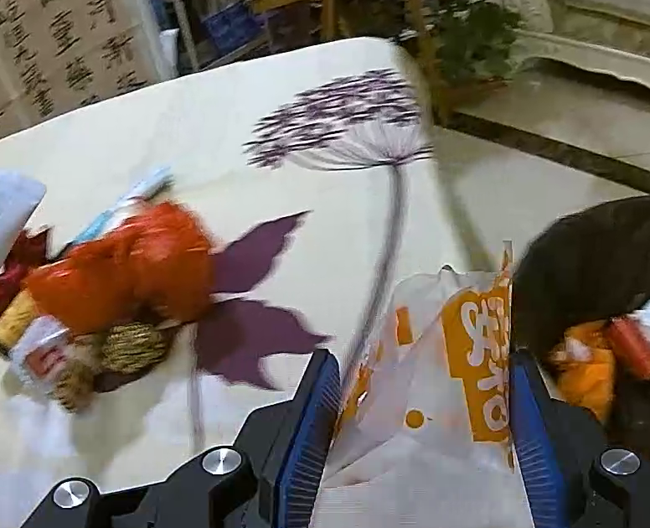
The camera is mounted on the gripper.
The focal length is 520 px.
depth of point (274, 23): 1472 millimetres
camera depth of point (147, 236): 204 millimetres
deeper object, point (104, 514) vs point (182, 348): point (182, 348)
estimated depth of point (21, 511): 170 millimetres
camera-to-point (441, 124) distance: 1436 millimetres
point (168, 142) depth value: 353 millimetres
point (182, 348) ↔ point (274, 23) distance: 1477 millimetres
